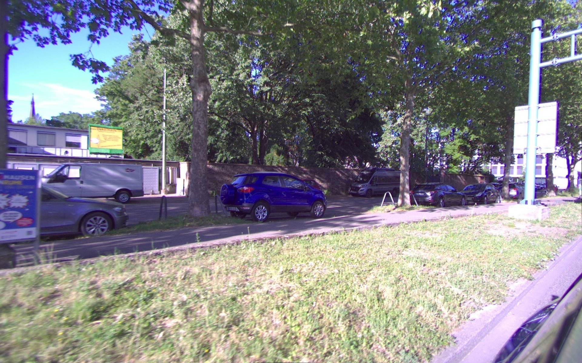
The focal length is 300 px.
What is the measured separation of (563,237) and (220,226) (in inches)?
330

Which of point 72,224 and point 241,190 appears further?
point 241,190

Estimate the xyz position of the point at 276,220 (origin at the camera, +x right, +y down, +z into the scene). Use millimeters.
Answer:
(-315, 1269, 9201)

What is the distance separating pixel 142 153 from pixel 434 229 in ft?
120

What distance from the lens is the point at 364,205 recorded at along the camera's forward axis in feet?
54.3

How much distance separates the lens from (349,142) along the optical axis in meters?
31.0

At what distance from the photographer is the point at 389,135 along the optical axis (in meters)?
56.7

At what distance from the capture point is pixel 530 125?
12197 millimetres

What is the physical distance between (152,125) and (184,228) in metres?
29.8

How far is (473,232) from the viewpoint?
7.31 meters

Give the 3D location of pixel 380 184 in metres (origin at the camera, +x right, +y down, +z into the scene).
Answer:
(8.66, 0.60, 27.84)

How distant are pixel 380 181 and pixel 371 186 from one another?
4.43ft

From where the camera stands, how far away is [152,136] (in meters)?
34.7

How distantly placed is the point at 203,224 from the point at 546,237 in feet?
27.7

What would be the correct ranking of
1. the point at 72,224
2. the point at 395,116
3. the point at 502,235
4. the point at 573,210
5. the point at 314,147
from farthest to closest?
the point at 395,116 > the point at 314,147 > the point at 573,210 > the point at 502,235 > the point at 72,224

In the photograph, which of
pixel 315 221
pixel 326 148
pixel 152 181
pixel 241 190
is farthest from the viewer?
pixel 326 148

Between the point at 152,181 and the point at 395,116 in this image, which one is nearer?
the point at 152,181

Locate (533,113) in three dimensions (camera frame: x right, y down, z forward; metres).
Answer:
(9.65, -2.42, 11.77)

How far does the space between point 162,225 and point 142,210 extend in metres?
5.23

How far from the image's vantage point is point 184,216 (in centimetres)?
859

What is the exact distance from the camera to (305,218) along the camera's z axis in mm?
10917

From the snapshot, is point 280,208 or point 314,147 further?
point 314,147

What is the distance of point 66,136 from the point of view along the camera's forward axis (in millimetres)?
44717
